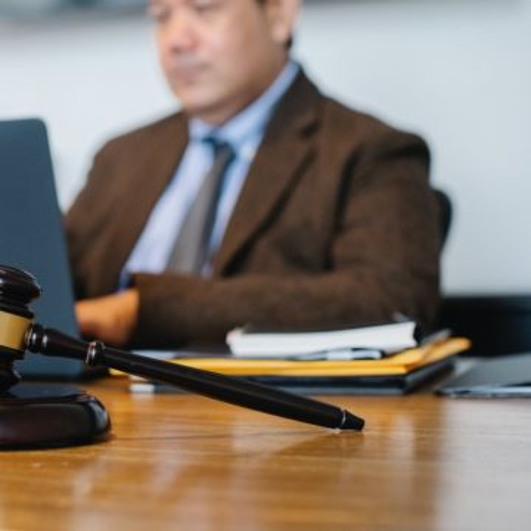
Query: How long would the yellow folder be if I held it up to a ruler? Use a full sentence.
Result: The estimated length of the yellow folder is 297 mm.
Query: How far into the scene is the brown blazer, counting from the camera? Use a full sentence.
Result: The camera is separated from the brown blazer by 2105 mm.
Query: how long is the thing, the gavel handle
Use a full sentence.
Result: In the real world, the longest dimension of the gavel handle is about 226 mm.
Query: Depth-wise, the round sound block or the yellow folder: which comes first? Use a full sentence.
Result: Weighing the round sound block against the yellow folder for camera distance, the nearer is the round sound block.
